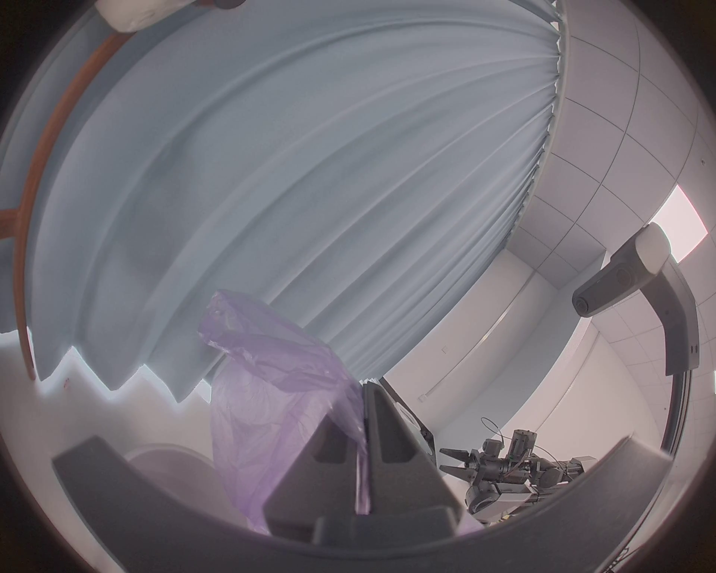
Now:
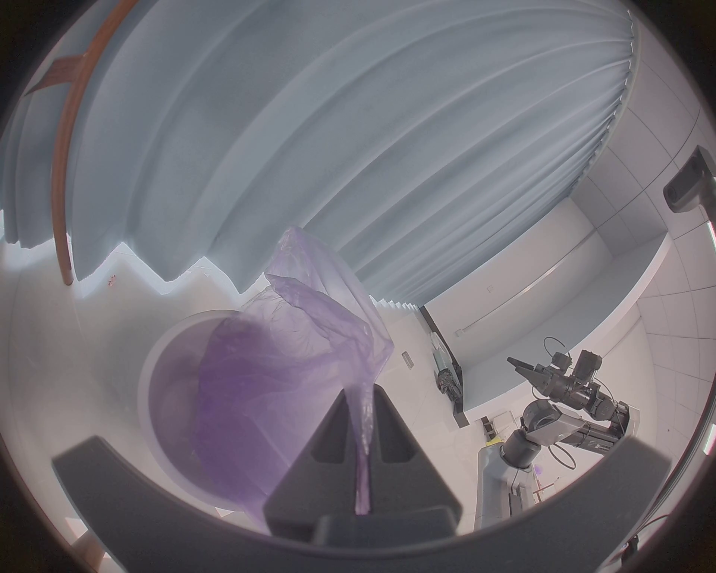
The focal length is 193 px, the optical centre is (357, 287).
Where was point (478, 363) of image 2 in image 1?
[446, 425]
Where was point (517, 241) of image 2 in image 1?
[463, 300]
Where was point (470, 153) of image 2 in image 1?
[391, 249]
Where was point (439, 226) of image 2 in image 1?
[374, 315]
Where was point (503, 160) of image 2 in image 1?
[425, 248]
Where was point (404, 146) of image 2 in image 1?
[320, 262]
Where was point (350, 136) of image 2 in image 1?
[259, 270]
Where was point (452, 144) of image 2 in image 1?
[367, 253]
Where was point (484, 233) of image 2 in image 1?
[425, 306]
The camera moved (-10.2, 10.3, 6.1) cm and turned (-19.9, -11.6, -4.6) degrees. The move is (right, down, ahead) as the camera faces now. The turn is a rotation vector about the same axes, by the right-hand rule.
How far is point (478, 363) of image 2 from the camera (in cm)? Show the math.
Same point in image 1: (446, 425)
Lens distortion: too large to triangulate
Depth by eye ≈ 201.8 cm
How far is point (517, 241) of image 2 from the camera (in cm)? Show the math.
Same point in image 1: (463, 300)
Lens distortion: too large to triangulate
Depth by eye ≈ 187.9 cm
